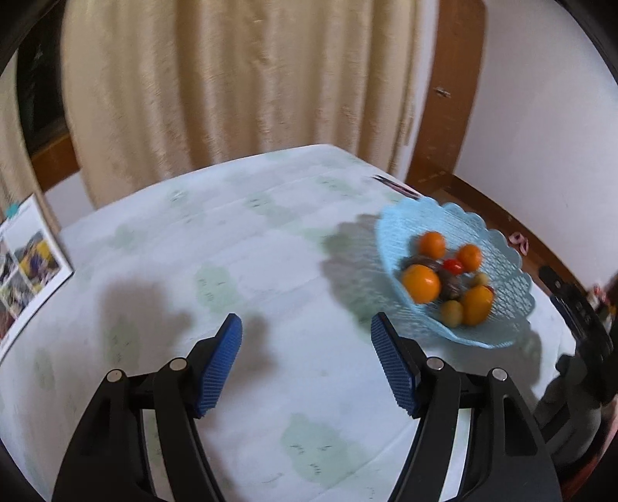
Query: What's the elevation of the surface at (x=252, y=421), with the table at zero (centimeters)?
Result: ~0 centimeters
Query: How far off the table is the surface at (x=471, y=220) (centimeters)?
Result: ~5 centimeters
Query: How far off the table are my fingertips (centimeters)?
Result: ~8 centimeters
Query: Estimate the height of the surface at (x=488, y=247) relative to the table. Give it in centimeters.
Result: ~4 centimeters
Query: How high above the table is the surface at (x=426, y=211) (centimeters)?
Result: ~4 centimeters
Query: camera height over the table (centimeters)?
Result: ~20 centimeters
